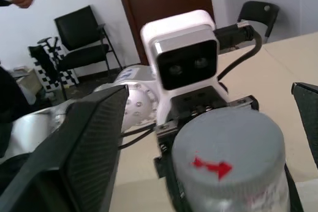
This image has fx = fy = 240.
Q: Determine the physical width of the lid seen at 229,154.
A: approximately 1.8 inches
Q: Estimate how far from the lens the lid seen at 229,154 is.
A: approximately 3.7 inches
